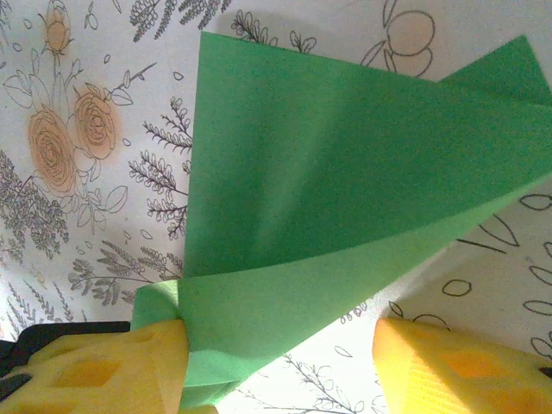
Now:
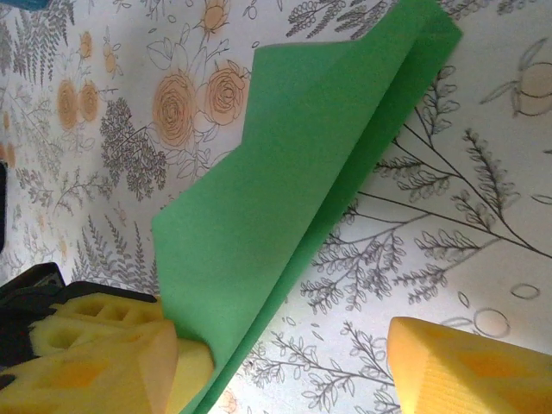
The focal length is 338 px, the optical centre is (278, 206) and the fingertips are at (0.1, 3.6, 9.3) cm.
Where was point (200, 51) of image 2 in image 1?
[56, 78]
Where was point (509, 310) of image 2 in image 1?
[444, 313]
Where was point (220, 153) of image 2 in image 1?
[110, 192]
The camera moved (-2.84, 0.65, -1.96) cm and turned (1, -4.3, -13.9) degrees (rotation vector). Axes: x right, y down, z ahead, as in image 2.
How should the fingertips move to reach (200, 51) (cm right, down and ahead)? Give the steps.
Same point in image 1: (56, 78)
Lens distortion: small
Corrected for the turn = (56, 78) rotated by (-1, 4.3, 13.9) degrees = (126, 46)
Disparity in x = 126 - 200 = -74 px
Pixels from centre = 126 - 278 = -152 px
Depth = (focal length * move right - pixels from centre * move ahead) / disparity = (338 * (-2.84) - (-152) * (-1.96)) / (-74) = (-959.92 - 297.92) / (-74) = -1257.84 / (-74) = 17.0 cm
Right of the camera = (x - centre x) * depth / focal length = (200 - 278) * 17.0 / 338 = -3.9 cm
Down from the camera = (y - centre y) * depth / focal length = (51 - 206) * 17.0 / 338 = -7.8 cm
Offset = (right, down, depth) - fingertips = (-3.9, -7.8, 17.0) - (0.1, 3.6, 9.3) = (-4.0, -11.4, 7.7) cm
Between the fingers? no
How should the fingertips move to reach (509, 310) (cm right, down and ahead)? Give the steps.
Same point in image 1: (444, 313)
Lens distortion: small
Corrected for the turn = (444, 313) rotated by (-1, 4.3, 13.9) degrees = (444, 365)
Disparity in x = 444 - 509 = -65 px
Pixels from centre = 444 - 278 = 166 px
Depth = (focal length * move right - pixels from centre * move ahead) / disparity = (338 * (-2.84) - 166 * (-1.96)) / (-65) = (-959.92 - (-325.36)) / (-65) = -634.56 / (-65) = 9.8 cm
Right of the camera ~ 6.8 cm
Down from the camera ~ 3.1 cm
Offset = (right, down, depth) - fingertips = (6.8, 3.1, 9.8) - (0.1, 3.6, 9.3) = (6.7, -0.5, 0.5) cm
Between the fingers? no
